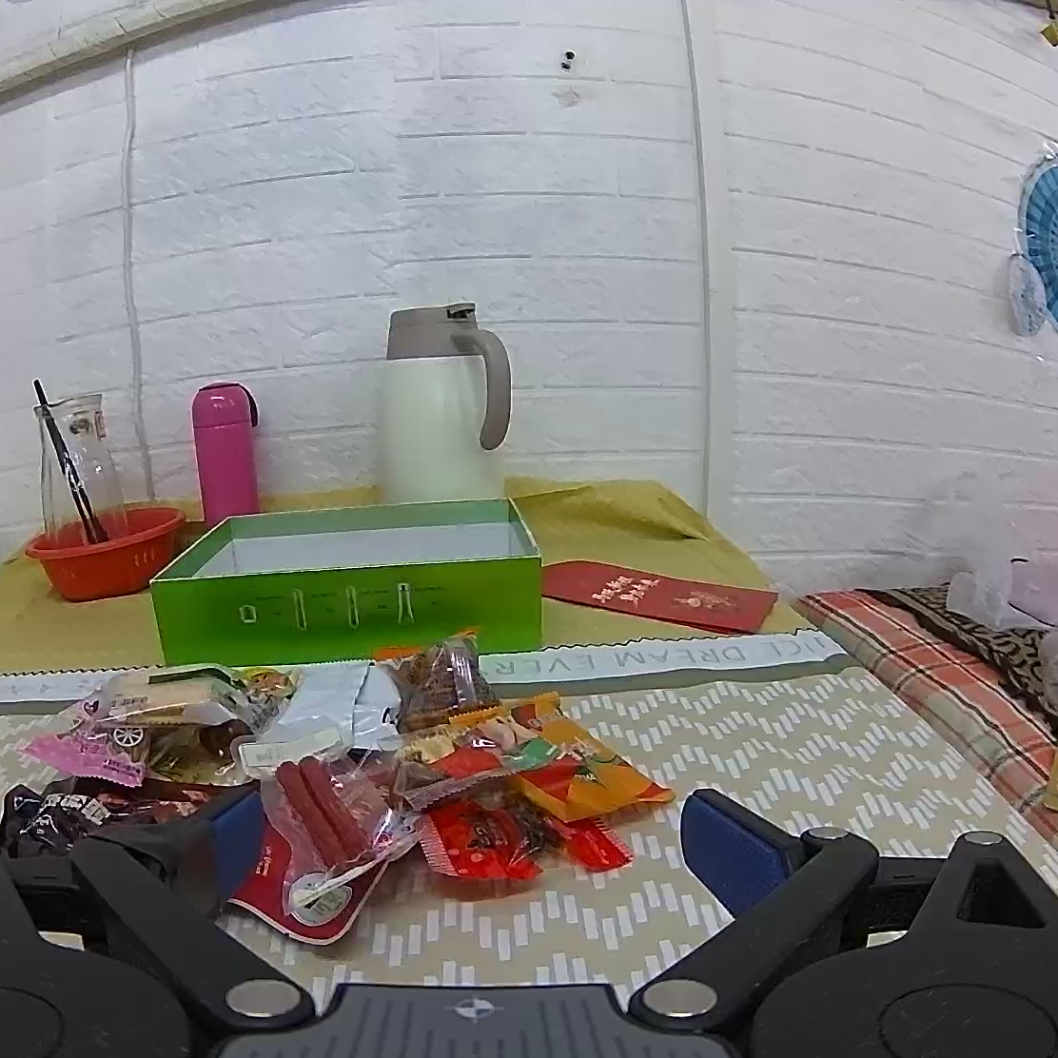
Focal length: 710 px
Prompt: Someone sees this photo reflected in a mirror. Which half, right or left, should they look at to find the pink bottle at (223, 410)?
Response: right

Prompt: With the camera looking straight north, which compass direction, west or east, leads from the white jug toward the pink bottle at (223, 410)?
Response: west

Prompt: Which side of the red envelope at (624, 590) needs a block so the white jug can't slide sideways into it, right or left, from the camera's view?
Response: left

